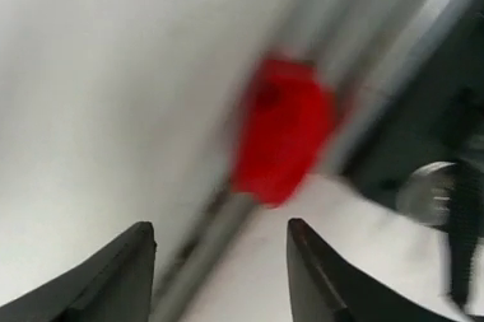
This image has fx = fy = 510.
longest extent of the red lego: 5.0cm.
